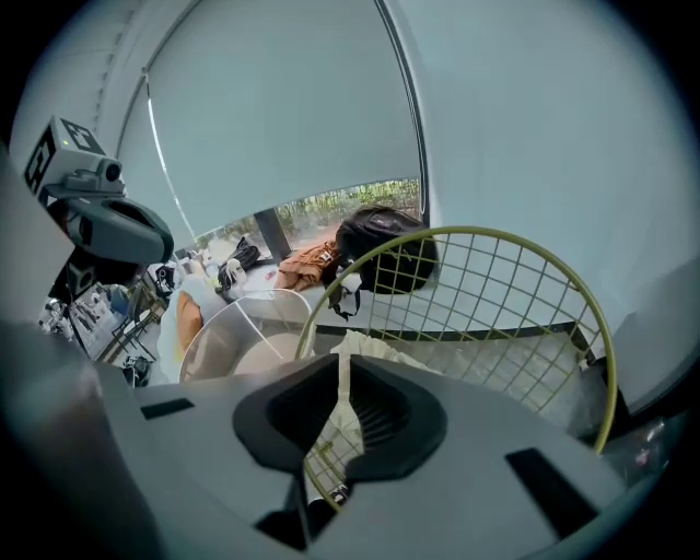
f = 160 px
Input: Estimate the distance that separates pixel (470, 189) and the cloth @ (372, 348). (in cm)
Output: Approximately 50.3cm.
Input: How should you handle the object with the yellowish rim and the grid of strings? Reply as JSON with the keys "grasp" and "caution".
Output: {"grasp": "hold it firmly by the handle or the rigid frame", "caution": "avoid pulling on or poking the strings"}
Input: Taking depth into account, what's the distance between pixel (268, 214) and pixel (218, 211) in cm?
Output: Approximately 37.8cm.
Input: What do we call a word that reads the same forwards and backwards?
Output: A palindrome
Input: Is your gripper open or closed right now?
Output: The gripper looks mostly closed, with its jaws close together around part of the racket-like object.
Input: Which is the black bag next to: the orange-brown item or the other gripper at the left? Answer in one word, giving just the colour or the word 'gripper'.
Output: Orange-brown
